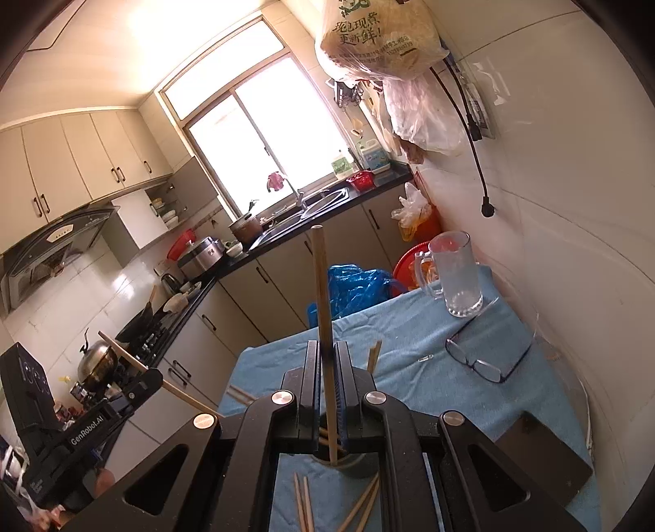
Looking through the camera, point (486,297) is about 17.0 inches away.
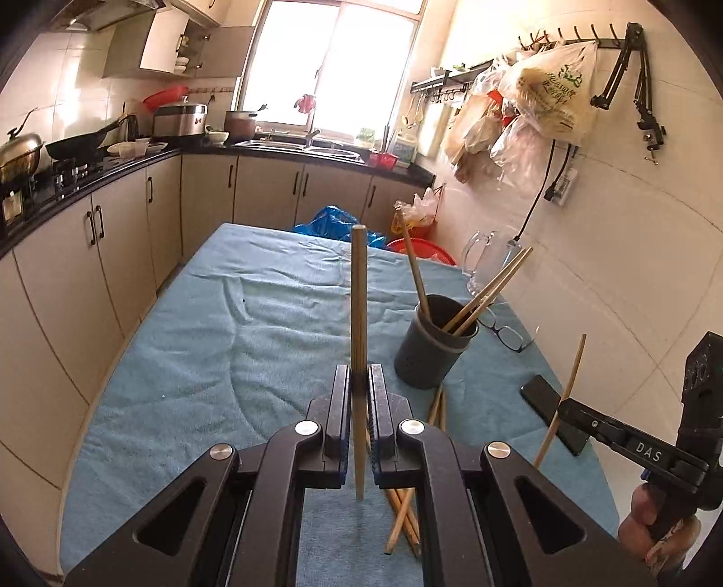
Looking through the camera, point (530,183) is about 25.7 inches away.
